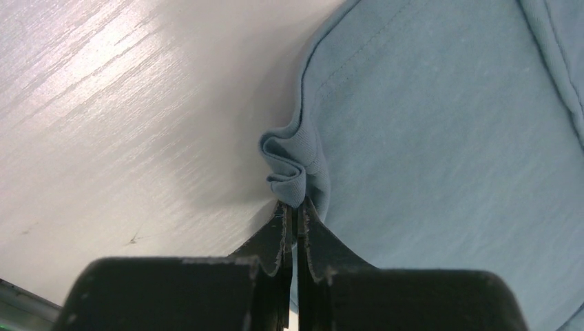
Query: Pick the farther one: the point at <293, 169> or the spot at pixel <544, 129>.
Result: spot at pixel <544, 129>
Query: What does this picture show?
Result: A black gripper is pinching the bunched edge of a blue-grey piece of fabric lying on a pale, shiny surface with a wood-like grain.
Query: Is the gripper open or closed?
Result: Closed, or nearly so
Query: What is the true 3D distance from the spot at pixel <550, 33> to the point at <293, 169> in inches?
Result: 6.3
